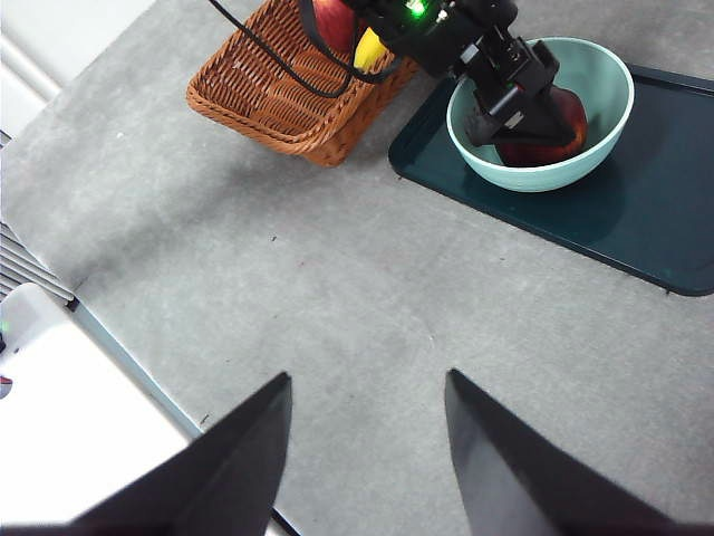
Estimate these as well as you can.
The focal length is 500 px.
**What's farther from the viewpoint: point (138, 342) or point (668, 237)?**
Point (138, 342).

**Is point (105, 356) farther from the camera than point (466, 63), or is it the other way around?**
Point (105, 356).

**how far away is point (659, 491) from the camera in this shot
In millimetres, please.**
265 millimeters.

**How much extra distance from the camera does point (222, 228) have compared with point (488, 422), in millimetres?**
379 millimeters.

